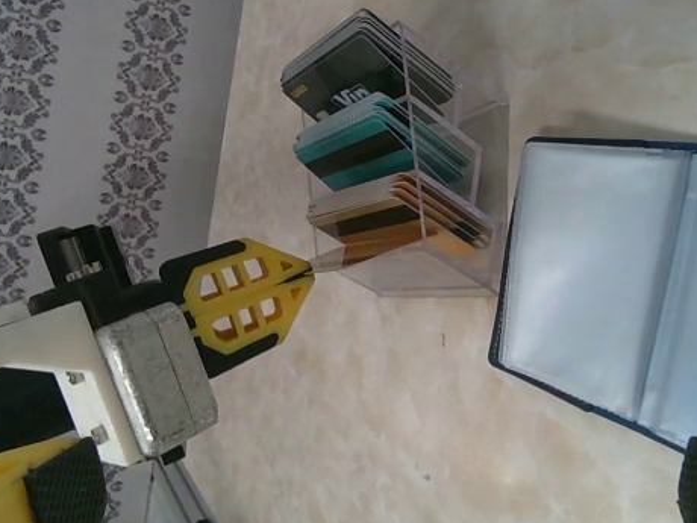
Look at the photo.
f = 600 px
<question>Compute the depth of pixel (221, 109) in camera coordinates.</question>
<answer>~76.0 centimetres.</answer>
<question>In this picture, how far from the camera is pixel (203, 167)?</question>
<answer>~75.9 centimetres.</answer>
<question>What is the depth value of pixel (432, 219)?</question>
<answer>~26.3 centimetres.</answer>
